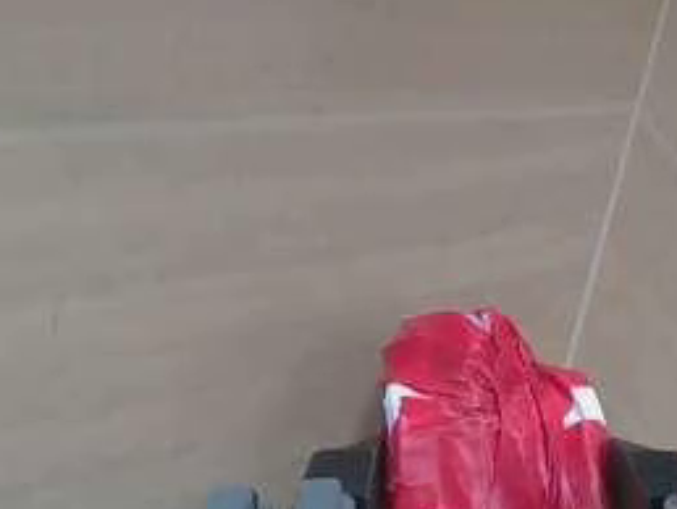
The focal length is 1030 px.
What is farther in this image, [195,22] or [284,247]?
[195,22]

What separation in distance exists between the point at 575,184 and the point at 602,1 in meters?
0.104

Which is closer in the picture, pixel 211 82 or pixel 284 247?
pixel 284 247

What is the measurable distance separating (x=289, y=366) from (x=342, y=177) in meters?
0.049

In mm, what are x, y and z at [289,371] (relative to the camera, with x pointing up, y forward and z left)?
(-27, 237, 11)

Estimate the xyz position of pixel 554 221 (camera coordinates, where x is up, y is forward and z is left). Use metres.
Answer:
(0.009, 0.265, -0.057)

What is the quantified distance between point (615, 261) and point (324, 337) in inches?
3.11

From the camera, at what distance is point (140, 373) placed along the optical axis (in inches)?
7.93

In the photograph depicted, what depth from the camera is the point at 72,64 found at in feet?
0.837

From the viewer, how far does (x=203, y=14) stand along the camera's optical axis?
0.282m

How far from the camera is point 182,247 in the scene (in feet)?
0.736

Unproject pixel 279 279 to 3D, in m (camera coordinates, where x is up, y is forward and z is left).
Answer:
(-0.006, 0.229, 0.012)

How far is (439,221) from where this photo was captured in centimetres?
25.1

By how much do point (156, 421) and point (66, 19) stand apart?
120 millimetres

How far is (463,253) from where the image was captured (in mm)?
249

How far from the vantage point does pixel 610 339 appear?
250 mm

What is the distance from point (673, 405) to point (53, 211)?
0.146 meters

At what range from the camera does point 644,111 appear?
313 mm

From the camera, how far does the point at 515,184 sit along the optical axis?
270 mm

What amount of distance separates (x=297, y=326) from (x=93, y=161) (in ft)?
0.195
